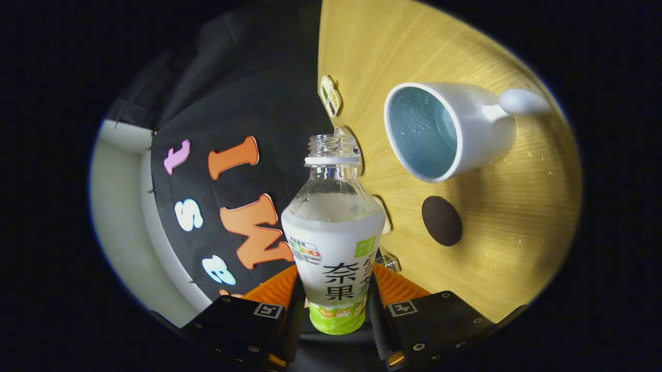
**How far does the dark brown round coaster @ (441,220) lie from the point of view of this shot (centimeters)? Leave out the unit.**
23.7

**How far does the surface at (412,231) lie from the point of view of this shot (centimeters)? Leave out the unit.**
35.5

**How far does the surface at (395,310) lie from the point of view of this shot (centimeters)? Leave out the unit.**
6.2

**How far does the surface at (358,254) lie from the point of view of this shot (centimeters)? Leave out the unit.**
8.4

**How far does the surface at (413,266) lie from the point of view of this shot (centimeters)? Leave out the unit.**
43.3

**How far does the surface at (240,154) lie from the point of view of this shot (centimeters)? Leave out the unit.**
69.1

